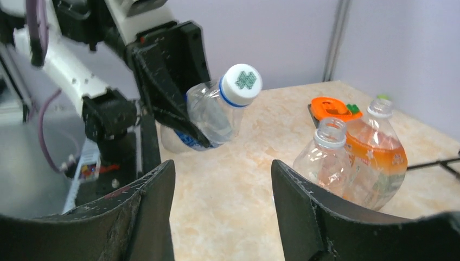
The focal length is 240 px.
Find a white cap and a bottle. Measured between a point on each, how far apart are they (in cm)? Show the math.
White cap: at (240, 85), depth ≈ 17.2 cm
Bottle: at (219, 98), depth ≈ 18.9 cm
Offset in the image plane ≈ 1.8 cm
Depth offset = 18.9 − 17.2 = 1.7 cm
Straight-line distance = √(offset in the image plane² + depth offset²) = √(1.8² + 1.7²) = 2.5 cm
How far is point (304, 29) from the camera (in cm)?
82.8
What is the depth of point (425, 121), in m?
0.642
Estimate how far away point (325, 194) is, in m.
0.092
